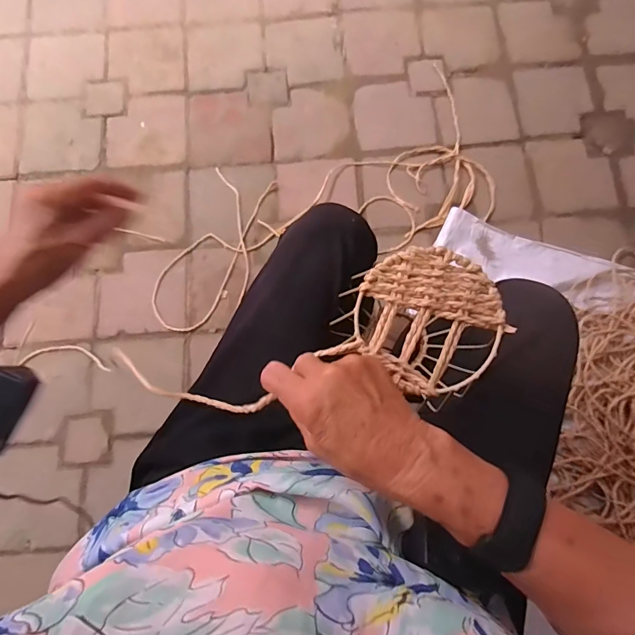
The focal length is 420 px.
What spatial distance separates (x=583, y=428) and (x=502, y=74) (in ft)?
2.90

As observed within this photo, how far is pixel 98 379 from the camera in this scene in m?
0.89

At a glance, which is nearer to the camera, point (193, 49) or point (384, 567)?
point (384, 567)

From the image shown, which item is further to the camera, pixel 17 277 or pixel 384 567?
pixel 17 277

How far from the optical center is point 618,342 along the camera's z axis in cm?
90.8

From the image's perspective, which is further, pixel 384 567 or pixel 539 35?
pixel 539 35

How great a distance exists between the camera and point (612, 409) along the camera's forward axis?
0.85m

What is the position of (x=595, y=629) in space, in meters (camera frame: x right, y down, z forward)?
(0.163, 0.184, 0.250)

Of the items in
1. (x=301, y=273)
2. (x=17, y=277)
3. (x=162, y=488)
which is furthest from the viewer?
(x=301, y=273)

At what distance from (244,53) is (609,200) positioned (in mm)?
980

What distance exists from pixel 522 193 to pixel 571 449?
0.59 m

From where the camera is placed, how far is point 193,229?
0.98 metres

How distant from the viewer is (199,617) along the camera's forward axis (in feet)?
0.68

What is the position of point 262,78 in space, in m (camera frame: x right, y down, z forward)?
(-0.139, -0.608, 1.080)

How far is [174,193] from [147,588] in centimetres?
94.2

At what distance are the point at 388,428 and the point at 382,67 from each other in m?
1.09

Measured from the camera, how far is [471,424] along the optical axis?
48.0 centimetres

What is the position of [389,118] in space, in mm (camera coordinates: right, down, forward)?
(178, -494, 1054)

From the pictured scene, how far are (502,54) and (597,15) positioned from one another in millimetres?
293

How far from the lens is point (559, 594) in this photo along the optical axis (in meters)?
0.26

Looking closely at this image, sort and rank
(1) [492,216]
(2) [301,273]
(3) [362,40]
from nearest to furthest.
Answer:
(2) [301,273] < (1) [492,216] < (3) [362,40]

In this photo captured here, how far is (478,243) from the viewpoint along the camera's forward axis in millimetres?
959

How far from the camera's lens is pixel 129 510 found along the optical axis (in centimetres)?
34.8
